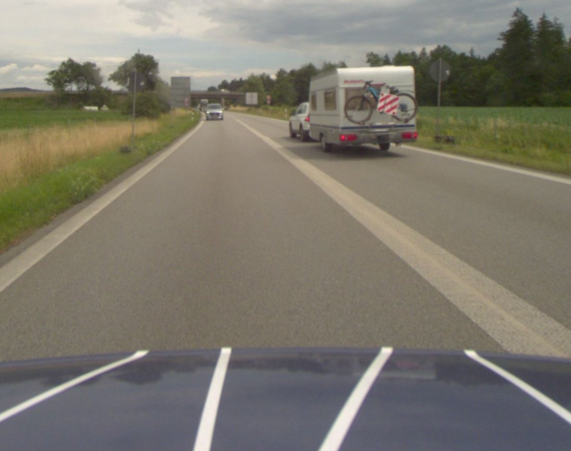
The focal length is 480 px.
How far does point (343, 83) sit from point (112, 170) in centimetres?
646

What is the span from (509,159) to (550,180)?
4.70 m

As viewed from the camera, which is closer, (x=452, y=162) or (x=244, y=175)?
(x=244, y=175)

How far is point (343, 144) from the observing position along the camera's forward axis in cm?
1241

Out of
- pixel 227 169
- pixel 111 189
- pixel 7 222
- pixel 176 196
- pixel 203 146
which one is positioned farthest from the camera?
pixel 203 146

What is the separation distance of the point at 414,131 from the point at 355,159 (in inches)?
136

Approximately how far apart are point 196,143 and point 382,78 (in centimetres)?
1201

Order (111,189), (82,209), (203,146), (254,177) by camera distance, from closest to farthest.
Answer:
1. (82,209)
2. (111,189)
3. (254,177)
4. (203,146)

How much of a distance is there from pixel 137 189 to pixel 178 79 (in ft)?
211

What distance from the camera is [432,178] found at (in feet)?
34.9

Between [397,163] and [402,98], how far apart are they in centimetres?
306

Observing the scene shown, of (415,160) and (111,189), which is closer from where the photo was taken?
(111,189)

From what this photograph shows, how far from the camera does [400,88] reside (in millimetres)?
10212

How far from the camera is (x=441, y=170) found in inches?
455

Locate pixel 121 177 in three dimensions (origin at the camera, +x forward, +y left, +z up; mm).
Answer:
(11172, 3949, 1094)

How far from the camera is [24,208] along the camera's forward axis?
7.32 metres

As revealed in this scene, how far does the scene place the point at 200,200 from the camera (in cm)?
849

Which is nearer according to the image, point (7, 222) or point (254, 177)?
point (7, 222)

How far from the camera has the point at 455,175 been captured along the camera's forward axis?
10.9 metres

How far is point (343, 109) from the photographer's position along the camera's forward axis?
40.0ft

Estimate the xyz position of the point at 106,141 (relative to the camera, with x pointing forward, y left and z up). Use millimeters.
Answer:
(21295, 8412, 3784)

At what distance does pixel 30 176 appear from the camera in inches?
506

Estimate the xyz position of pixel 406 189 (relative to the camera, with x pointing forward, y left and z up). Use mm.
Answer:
(9270, -2217, 705)
